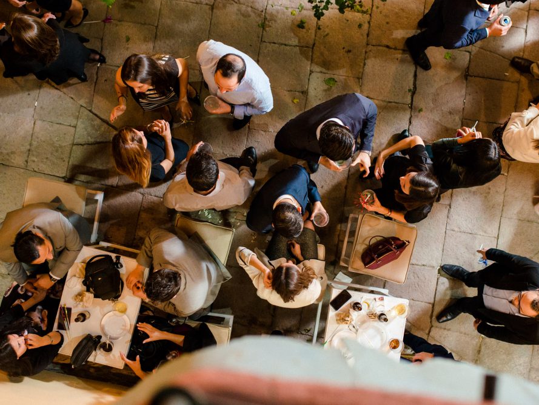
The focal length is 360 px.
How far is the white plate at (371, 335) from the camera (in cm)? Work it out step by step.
Edge pixels: (357, 335), (386, 335)
Actual size ≈ 26.8 cm
Apparent size = 386 − 357 = 29 px
Depth = focal length × actual size ÷ apparent size = 360 × 26.8 ÷ 29 = 332.7 cm
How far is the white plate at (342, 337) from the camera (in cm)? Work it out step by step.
Edge pixels: (329, 344), (355, 332)
Actual size ≈ 25.7 cm
Apparent size = √((355 − 329)² + (344 − 332)²) = 29 px
Depth = focal length × actual size ÷ apparent size = 360 × 25.7 ÷ 29 = 319.0 cm
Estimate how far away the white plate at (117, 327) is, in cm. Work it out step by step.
Edge pixels: (100, 325), (130, 325)
Actual size ≈ 27.2 cm
Apparent size = 130 − 100 = 30 px
Depth = focal length × actual size ÷ apparent size = 360 × 27.2 ÷ 30 = 326.4 cm
